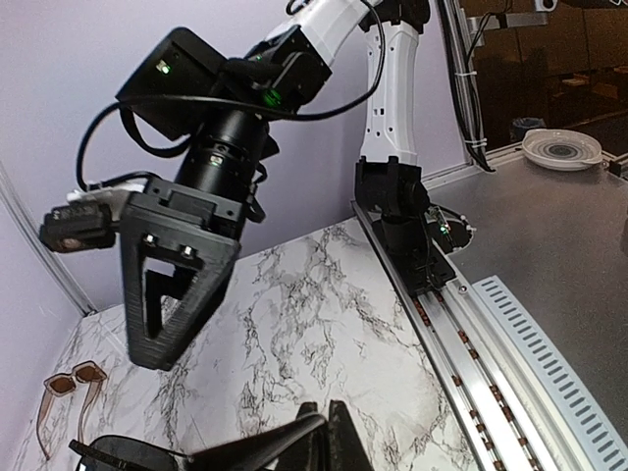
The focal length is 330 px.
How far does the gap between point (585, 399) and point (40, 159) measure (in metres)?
0.978

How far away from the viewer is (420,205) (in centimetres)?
40.3

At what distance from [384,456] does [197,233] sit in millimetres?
253

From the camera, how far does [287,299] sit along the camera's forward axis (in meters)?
0.488

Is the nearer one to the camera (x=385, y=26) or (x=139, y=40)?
(x=385, y=26)

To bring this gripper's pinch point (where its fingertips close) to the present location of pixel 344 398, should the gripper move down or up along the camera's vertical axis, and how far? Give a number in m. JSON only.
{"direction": "down", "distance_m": 0.111}

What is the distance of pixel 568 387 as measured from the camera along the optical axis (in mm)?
236

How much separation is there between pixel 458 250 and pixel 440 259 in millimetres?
37

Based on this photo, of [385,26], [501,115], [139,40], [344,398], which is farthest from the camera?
[501,115]

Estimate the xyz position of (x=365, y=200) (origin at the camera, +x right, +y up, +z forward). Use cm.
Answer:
(5.9, 5.4, 42.8)

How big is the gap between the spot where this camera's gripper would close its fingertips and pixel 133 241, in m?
0.119

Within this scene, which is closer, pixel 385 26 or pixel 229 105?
pixel 229 105

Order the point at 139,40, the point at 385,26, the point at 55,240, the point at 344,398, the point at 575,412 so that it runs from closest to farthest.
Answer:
1. the point at 55,240
2. the point at 575,412
3. the point at 344,398
4. the point at 385,26
5. the point at 139,40

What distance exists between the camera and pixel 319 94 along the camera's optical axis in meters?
0.555

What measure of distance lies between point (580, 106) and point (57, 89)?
141.80 inches

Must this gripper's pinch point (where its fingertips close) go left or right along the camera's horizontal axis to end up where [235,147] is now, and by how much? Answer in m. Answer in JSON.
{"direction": "left", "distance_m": 0.059}

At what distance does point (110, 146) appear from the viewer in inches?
21.95

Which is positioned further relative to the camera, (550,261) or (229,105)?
(550,261)

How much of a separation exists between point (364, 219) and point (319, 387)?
340 millimetres

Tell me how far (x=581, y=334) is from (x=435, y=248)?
24.0 cm

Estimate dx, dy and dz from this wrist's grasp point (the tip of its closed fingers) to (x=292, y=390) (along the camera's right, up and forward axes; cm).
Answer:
(-3.2, -11.5, 25.8)

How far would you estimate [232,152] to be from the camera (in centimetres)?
21.7

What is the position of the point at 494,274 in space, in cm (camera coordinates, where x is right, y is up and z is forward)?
(22.7, -4.2, 39.2)

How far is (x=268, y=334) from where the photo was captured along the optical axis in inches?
17.32

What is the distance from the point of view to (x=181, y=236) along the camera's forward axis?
15.6cm

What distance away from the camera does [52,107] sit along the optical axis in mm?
489

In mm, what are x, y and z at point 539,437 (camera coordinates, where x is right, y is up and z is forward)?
(193, -172, 213)
